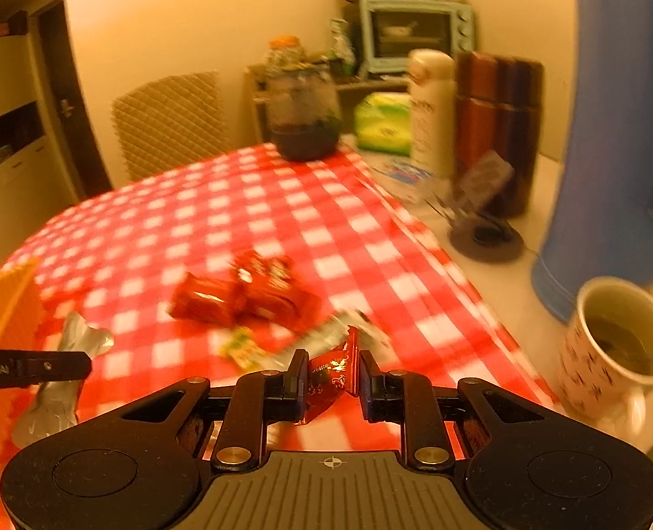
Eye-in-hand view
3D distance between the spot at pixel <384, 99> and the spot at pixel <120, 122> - 1012 millimetres.
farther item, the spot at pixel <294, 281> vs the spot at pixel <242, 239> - The spot at pixel <242, 239>.
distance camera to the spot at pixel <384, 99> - 549 millimetres.
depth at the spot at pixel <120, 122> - 1005 millimetres.
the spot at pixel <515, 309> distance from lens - 262 millimetres.
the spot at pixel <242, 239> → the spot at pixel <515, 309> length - 302 millimetres.
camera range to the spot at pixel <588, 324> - 186 millimetres.
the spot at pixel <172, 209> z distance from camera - 492 millimetres.
